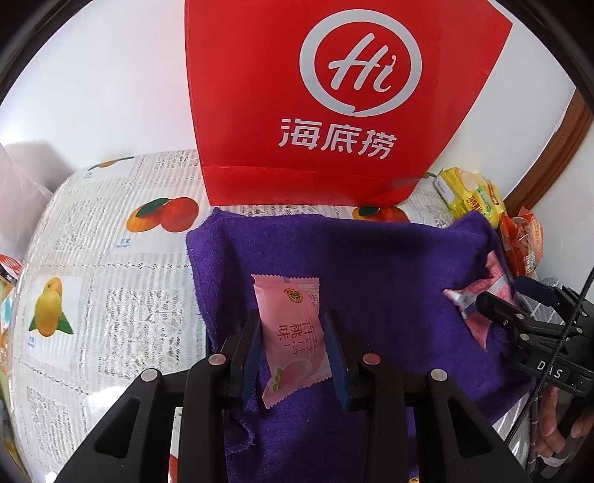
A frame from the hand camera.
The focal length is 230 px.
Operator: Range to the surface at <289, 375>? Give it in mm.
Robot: 105 millimetres.
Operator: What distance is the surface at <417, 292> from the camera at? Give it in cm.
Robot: 19.3 centimetres.
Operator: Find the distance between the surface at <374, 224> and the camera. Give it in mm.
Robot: 188 millimetres.
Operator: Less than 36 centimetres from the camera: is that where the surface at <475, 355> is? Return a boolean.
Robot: True
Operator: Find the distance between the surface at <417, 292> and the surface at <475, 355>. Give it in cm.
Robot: 10.5 centimetres.
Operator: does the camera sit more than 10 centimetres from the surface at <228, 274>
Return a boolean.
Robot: True
